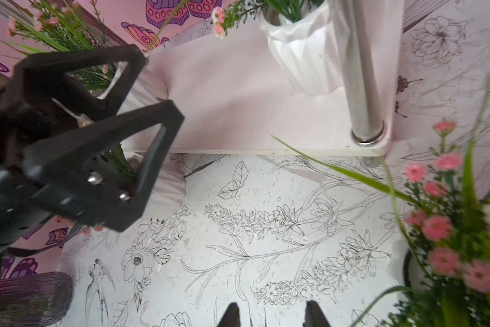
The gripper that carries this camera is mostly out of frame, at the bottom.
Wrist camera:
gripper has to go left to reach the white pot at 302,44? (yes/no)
no
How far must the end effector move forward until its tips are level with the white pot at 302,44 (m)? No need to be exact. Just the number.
0.16
